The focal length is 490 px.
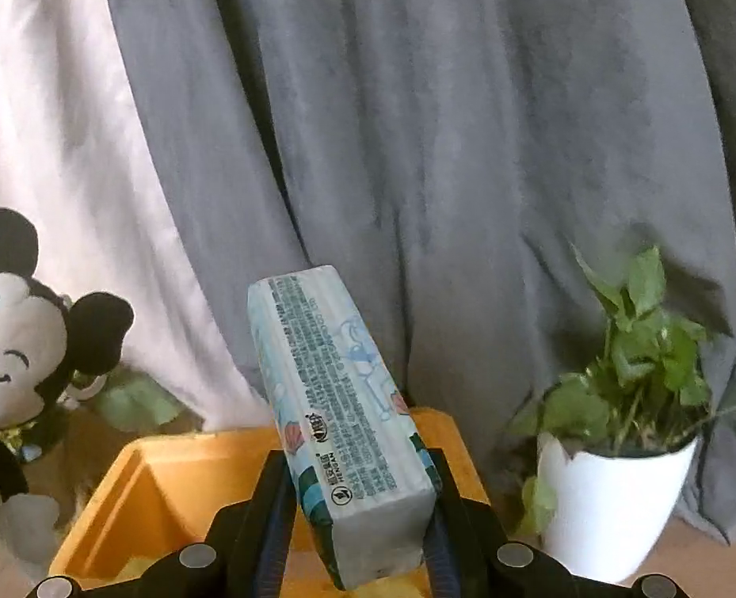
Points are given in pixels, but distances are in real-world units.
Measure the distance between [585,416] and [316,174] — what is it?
28.0 centimetres

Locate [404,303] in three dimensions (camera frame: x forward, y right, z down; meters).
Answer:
(0.465, 0.035, 0.004)

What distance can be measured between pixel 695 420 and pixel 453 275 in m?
0.23

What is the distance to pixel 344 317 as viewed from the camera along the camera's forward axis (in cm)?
12.1

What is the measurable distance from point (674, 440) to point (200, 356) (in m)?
0.46

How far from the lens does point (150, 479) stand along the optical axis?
383mm

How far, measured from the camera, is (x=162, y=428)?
44.2 cm

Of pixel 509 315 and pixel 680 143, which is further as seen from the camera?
pixel 509 315

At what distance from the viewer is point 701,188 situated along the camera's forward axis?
0.32 metres

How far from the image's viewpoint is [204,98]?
0.36m

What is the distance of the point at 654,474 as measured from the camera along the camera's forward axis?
28.6 cm

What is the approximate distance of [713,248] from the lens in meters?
0.33

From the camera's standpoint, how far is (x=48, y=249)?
42.4 centimetres

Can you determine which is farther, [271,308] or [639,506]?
[639,506]

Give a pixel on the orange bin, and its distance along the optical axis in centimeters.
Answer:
(157,486), 39.1 centimeters

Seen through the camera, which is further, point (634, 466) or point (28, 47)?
point (28, 47)

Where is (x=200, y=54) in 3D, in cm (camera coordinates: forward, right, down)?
(34.6, -13.4, -20.2)

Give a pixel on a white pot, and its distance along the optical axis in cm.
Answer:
(608, 501), 30.3 cm

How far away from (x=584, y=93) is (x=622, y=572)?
41.0 cm
